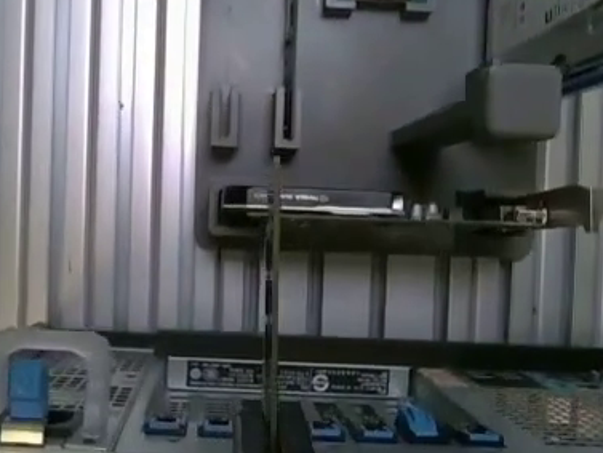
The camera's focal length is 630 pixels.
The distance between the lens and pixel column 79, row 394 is 260 millimetres.
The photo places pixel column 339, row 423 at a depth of 261 millimetres.
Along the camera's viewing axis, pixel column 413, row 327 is 405 millimetres out.
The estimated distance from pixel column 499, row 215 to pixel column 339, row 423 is 140 millimetres.
